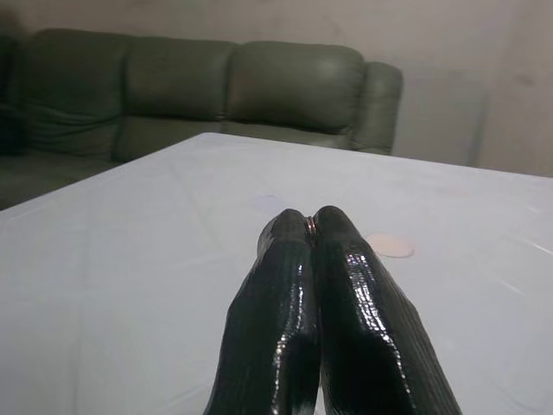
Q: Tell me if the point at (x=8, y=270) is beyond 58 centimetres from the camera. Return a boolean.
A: False
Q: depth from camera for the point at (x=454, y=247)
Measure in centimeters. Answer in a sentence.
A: It's about 35.0 centimetres away.
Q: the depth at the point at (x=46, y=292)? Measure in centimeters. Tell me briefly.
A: Estimated at 23.9 centimetres.
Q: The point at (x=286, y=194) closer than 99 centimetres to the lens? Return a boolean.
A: True
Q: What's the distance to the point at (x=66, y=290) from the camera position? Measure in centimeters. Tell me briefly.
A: Roughly 24.2 centimetres.
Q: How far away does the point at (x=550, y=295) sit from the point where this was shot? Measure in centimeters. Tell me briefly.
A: Looks like 28.4 centimetres.
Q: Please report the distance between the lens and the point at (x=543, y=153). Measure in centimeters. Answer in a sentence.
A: It's about 95.6 centimetres away.
